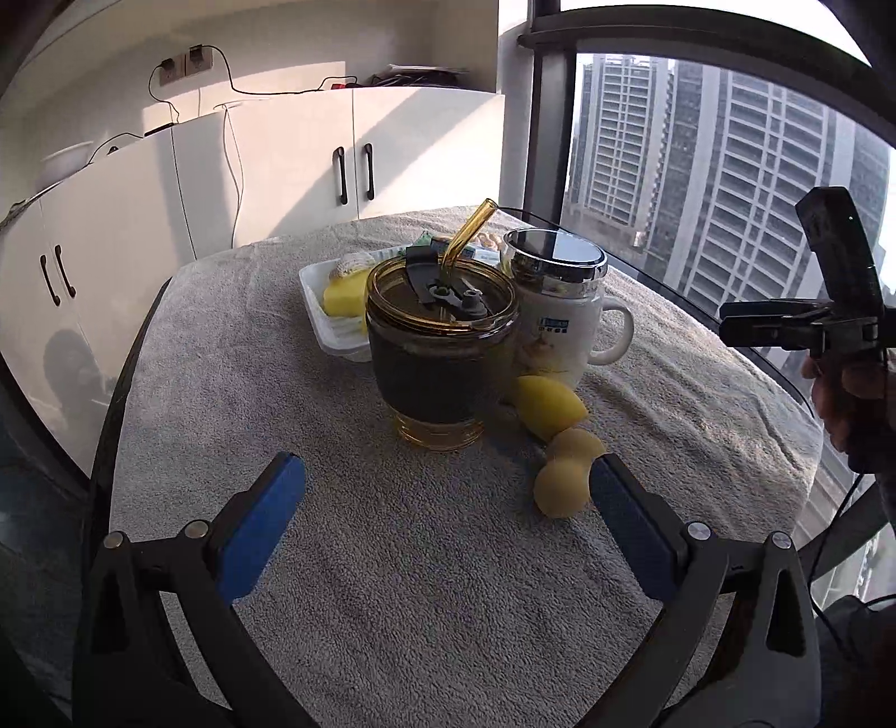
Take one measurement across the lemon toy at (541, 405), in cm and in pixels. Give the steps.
Actual size ~ 3.8 cm
Opposite edges: (522, 421), (566, 386)
Size in the image = sqrt((566 - 522)**2 + (421 - 386)**2) = 56 px
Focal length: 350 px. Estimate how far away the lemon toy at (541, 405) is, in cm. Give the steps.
Depth = focal length * actual size / size in the image = 350 * 3.8 / 56 = 23.8 cm
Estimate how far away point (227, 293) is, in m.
0.41
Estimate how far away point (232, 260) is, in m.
0.51
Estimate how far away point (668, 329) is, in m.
0.36
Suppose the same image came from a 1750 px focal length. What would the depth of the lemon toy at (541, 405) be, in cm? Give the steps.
Depth = focal length * actual size / size in the image = 1750 * 3.8 / 56 = 118.8 cm
